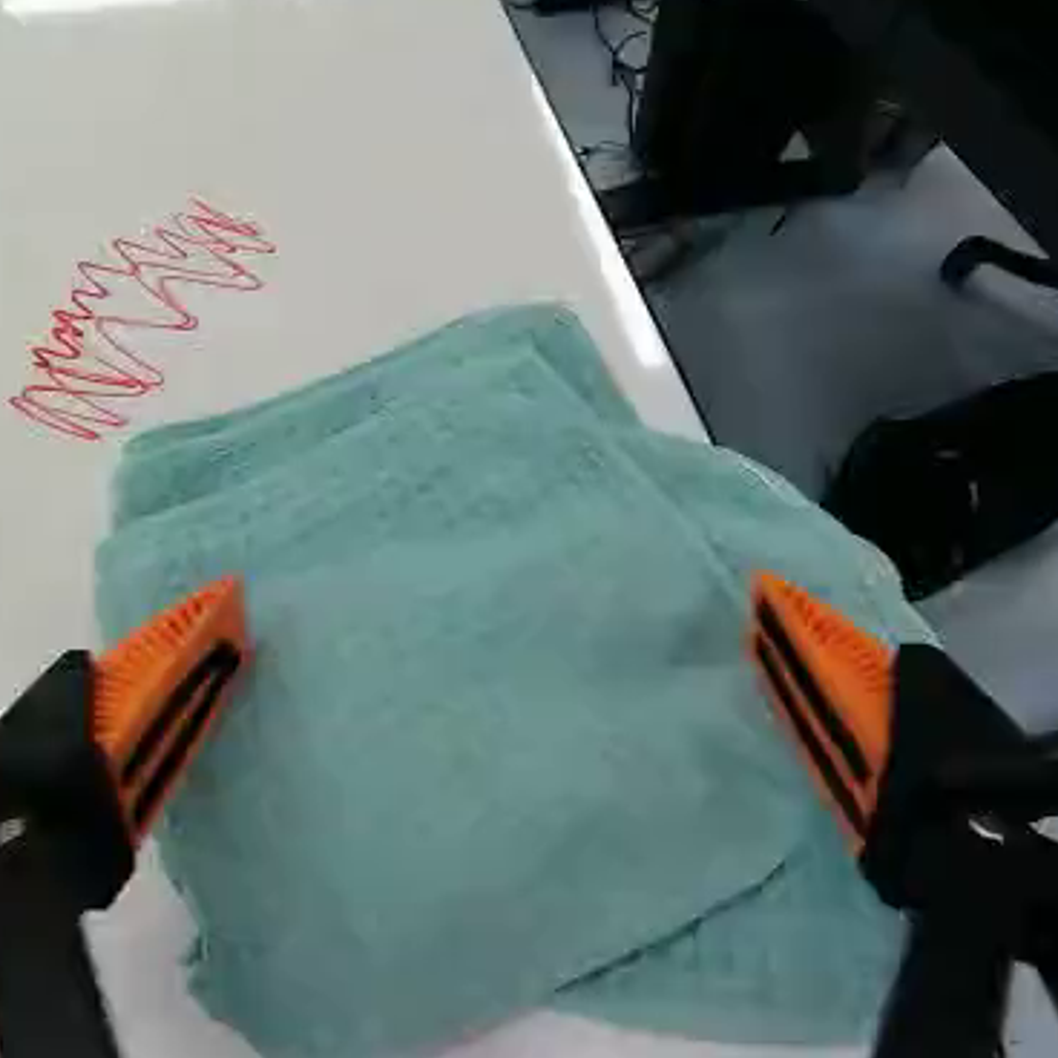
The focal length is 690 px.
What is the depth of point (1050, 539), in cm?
109.2
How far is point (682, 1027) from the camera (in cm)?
16.1
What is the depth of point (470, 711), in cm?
17.3
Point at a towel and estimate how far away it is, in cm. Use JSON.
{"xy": [464, 806], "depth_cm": 16.1}
